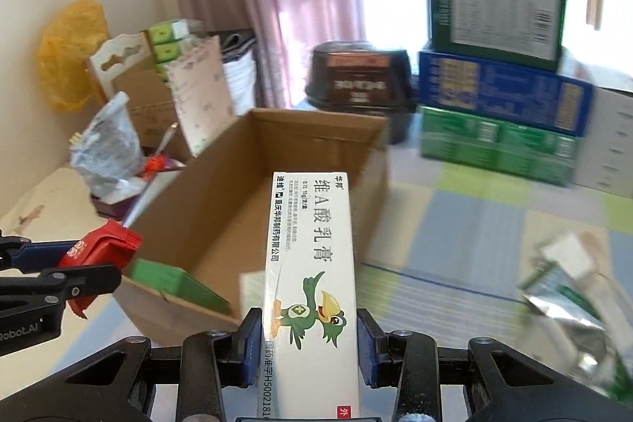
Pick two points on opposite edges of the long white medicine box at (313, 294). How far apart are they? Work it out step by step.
Physical size ≈ 3.4 cm
Endpoints: (263, 296), (355, 293)
Size in the image = √((355 - 263)² + (296 - 293)²) = 92 px
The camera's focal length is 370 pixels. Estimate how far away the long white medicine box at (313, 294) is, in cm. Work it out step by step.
Distance = focal length · physical size / size in the image = 370 · 3.4 / 92 = 13.7 cm
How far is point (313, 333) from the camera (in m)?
0.12
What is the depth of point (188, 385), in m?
0.07
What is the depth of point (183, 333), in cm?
31.2
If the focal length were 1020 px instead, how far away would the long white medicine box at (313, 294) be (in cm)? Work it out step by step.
Distance = focal length · physical size / size in the image = 1020 · 3.4 / 92 = 37.7 cm
